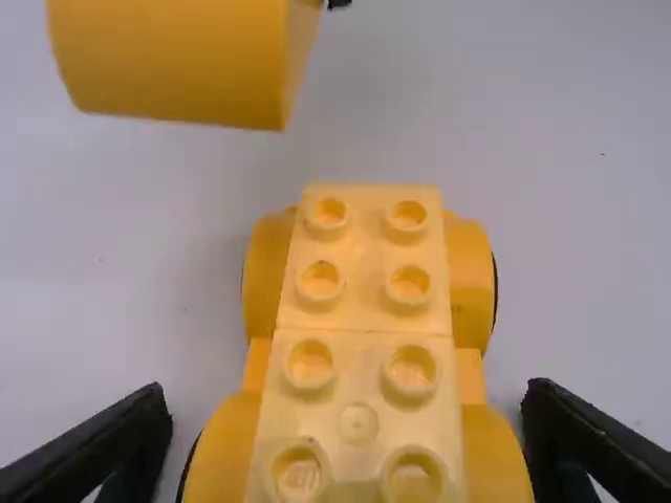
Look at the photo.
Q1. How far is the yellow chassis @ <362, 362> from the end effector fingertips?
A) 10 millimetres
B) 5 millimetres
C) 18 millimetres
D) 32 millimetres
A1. D)

